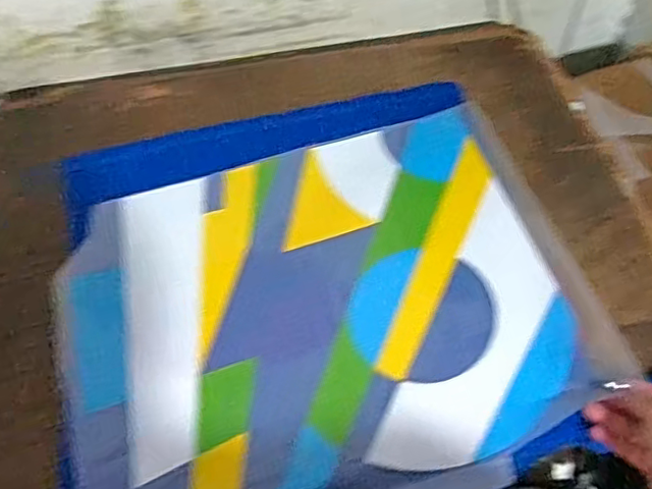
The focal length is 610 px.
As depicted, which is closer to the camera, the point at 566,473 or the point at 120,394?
the point at 120,394

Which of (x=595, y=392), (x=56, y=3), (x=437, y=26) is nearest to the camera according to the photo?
(x=595, y=392)

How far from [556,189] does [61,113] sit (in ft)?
2.169

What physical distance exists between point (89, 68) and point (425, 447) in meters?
0.723

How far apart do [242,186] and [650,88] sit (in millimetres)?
597

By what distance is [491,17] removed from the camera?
991 mm

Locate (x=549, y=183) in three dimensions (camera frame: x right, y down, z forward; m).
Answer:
(0.294, -0.079, 0.758)

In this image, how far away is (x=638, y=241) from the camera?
0.694 meters

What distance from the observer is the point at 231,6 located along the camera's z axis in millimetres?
913

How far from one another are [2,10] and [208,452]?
2.099 ft

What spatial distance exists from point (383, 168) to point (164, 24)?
39.7cm

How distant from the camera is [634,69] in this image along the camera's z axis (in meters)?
0.829

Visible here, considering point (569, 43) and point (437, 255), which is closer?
point (437, 255)

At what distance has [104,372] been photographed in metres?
0.671

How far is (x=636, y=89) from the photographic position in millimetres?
837

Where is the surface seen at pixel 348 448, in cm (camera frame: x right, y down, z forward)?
(2.6, 19.9, 61.0)

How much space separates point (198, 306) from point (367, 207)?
22.2 cm

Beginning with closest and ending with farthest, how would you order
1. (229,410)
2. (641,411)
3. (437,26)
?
(641,411), (229,410), (437,26)

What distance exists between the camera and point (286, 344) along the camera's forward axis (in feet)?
2.211

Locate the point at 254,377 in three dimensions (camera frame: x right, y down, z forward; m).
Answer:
(-0.069, 0.137, 0.662)

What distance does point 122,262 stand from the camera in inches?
28.97

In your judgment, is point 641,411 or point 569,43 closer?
point 641,411

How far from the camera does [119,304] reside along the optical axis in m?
0.709
